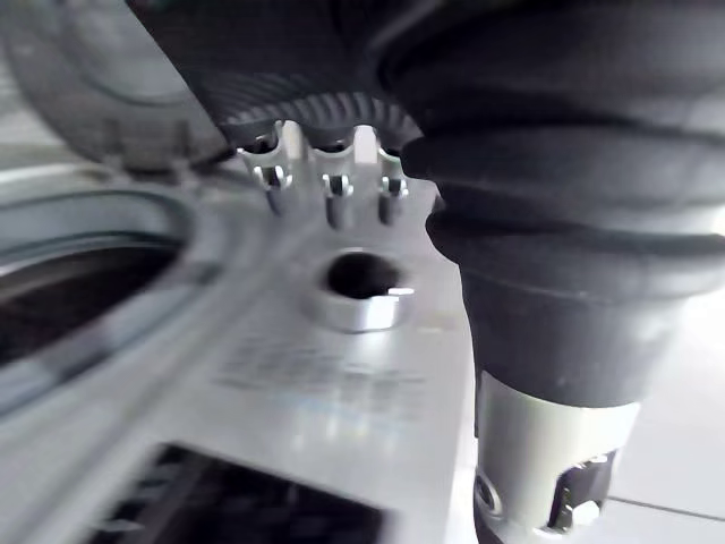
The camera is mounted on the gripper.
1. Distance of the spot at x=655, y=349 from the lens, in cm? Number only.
5.7
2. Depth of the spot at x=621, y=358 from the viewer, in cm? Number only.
5.7
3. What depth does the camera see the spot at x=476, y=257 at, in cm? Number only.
6.4
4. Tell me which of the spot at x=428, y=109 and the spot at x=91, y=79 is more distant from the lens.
spot at x=91, y=79
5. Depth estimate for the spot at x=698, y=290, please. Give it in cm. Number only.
4.9
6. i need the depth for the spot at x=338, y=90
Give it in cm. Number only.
7.9
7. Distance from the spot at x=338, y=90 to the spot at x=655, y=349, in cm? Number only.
8.1
